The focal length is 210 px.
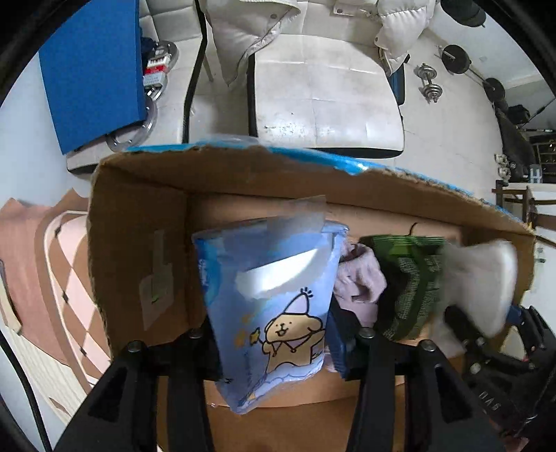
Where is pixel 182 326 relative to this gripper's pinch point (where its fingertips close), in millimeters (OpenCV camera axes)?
(-72, 34, 10)

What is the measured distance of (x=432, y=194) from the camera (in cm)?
7.1

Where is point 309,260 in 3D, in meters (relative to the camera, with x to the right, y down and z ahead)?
(0.013, 0.010, 0.085)

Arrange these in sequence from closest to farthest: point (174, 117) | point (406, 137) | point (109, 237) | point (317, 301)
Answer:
1. point (109, 237)
2. point (317, 301)
3. point (174, 117)
4. point (406, 137)

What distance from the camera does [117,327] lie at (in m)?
0.06

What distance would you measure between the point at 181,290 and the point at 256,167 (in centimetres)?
11.6

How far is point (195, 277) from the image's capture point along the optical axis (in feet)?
0.49

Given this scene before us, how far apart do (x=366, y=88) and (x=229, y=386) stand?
65.4 centimetres

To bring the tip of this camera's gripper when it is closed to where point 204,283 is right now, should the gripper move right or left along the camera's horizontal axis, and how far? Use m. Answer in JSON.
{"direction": "left", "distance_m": 0.025}

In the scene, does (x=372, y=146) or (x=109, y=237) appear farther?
(x=372, y=146)

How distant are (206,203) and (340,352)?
0.414 ft

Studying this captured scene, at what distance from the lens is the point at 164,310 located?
0.365 ft

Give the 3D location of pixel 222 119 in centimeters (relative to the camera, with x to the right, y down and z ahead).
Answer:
(-23.6, -49.4, 79.3)

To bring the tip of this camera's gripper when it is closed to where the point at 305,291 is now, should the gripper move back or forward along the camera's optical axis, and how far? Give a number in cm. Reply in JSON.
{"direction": "back", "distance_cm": 4.4}

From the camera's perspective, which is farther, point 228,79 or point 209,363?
point 228,79

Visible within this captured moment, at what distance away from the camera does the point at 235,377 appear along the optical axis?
76 mm

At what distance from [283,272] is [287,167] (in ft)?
0.13

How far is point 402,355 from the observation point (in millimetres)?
63

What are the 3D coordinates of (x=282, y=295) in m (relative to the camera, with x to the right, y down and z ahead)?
(0.002, 0.023, 0.082)

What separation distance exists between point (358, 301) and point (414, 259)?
0.06 meters

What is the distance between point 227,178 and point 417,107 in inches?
56.68

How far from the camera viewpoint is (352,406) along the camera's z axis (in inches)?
7.50

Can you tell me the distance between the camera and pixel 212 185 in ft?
0.35

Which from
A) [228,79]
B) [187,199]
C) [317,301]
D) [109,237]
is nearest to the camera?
[109,237]

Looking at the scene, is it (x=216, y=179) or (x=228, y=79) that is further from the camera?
(x=228, y=79)

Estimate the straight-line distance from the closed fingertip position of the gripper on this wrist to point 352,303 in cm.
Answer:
5.1

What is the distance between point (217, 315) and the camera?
0.07 m
